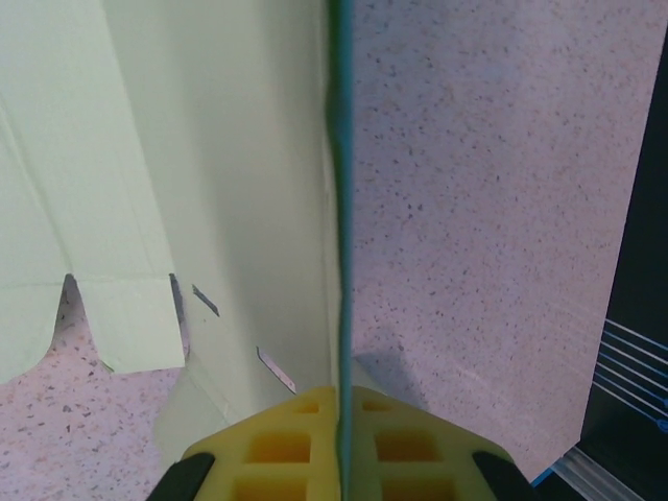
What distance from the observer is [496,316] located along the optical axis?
0.354m

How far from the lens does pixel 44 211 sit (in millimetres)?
146

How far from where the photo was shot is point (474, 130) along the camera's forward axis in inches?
10.09

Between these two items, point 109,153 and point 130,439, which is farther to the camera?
point 130,439

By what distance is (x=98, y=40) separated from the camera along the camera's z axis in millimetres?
134

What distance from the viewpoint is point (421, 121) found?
0.232 meters

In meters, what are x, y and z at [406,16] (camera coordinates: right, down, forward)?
(0.036, -0.119, 0.203)

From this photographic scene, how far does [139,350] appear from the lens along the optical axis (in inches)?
7.31

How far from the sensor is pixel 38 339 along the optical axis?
16.6 centimetres

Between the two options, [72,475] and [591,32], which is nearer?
[72,475]

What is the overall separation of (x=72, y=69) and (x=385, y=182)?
0.156 meters

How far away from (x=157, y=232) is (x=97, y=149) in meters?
0.038

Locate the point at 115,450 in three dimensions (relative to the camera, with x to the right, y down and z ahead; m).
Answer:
(-0.117, 0.104, 0.216)

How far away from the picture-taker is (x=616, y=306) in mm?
457

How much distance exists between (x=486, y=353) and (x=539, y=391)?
0.486 ft

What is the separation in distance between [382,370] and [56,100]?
0.251 m

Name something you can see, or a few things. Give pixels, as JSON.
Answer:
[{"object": "panel", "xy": [230, 179]}]
